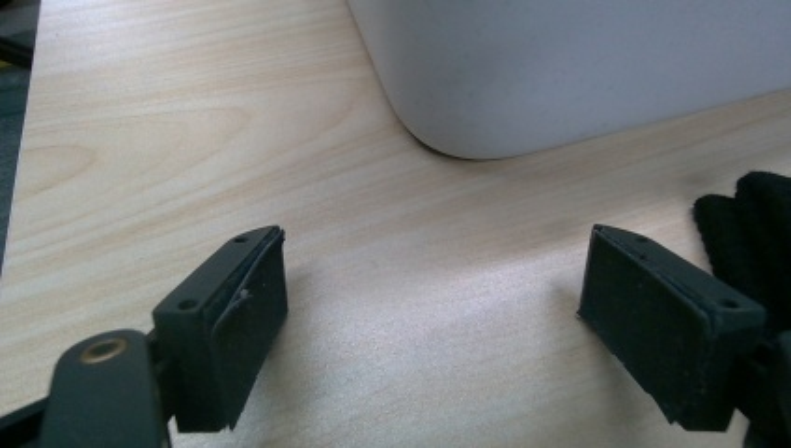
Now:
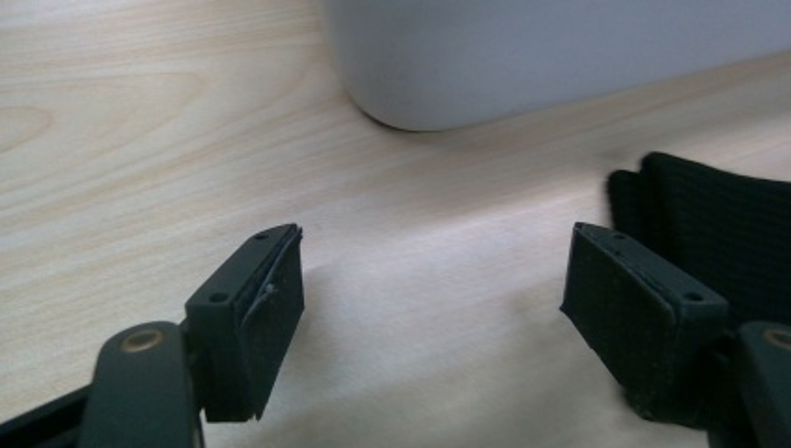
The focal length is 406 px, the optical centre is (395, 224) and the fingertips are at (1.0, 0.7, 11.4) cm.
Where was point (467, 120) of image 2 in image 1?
[534, 144]
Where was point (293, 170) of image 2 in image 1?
[344, 203]
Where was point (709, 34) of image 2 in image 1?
out of view
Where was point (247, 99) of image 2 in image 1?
[293, 132]
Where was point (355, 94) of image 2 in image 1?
[407, 120]
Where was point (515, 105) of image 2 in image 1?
[586, 127]
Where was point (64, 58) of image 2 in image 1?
[111, 98]
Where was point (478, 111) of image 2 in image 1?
[546, 132]
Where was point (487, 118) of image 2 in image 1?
[556, 142]
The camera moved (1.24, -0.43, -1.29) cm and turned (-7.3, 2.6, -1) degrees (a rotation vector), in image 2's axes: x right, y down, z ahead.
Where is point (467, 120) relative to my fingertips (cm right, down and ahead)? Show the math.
Match in image 1: (534, 144)
Lens distortion: small
Without the rotation = (534, 144) rotated by (7.3, -2.6, 1) degrees = (520, 93)
Shift in x = 520 - 467 = 53 px
Pixels from centre = 520 - 395 = 125 px
Depth = (focal length · move right - pixels from centre · move ahead) / shift = (406 · 1.24 - 125 · (-1.29)) / 53 = (503.44 - (-161.25)) / 53 = 664.69 / 53 = 12.5 cm
Right of the camera = (x - centre x) · depth / focal length = (467 - 395) · 12.5 / 406 = 2.2 cm
Down from the camera = (y - centre y) · depth / focal length = (120 - 224) · 12.5 / 406 = -3.2 cm
Offset = (right, down, depth) - fingertips = (2.2, -3.2, 12.5) - (1.0, 0.7, 11.4) = (1.2, -3.9, 1.1) cm
Would closing now pinch that exact spot? no
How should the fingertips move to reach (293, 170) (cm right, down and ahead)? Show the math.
Match in image 1: (344, 203)
Lens distortion: small
Without the rotation = (344, 203) rotated by (7.3, -2.6, 1) degrees = (325, 149)
Shift in x = 325 - 293 = 32 px
Pixels from centre = 325 - 395 = -70 px
Depth = (focal length · move right - pixels from centre · move ahead) / shift = (406 · 1.24 - (-70) · (-1.29)) / 32 = (503.44 - 90.3) / 32 = 413.14 / 32 = 12.9 cm
Right of the camera = (x - centre x) · depth / focal length = (293 - 395) · 12.9 / 406 = -3.2 cm
Down from the camera = (y - centre y) · depth / focal length = (170 - 224) · 12.9 / 406 = -1.7 cm
Offset = (right, down, depth) - fingertips = (-3.2, -1.7, 12.9) - (1.0, 0.7, 11.4) = (-4.2, -2.4, 1.5) cm
Would closing now pinch that exact spot? no
